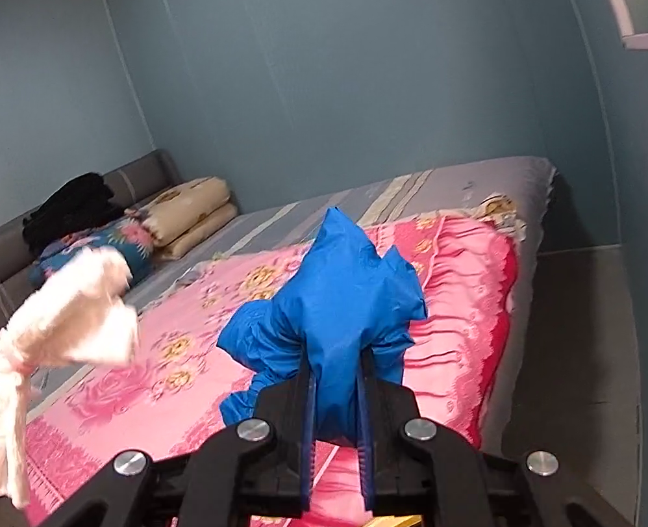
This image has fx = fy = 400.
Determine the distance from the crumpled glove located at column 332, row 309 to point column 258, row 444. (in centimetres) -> 5 centimetres
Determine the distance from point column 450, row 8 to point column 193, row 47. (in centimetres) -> 153 centimetres
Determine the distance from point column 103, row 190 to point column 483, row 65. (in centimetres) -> 190 centimetres
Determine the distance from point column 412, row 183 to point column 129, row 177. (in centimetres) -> 189 centimetres
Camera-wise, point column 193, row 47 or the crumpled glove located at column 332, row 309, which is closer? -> The crumpled glove located at column 332, row 309
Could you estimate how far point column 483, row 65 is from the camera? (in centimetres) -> 137 centimetres
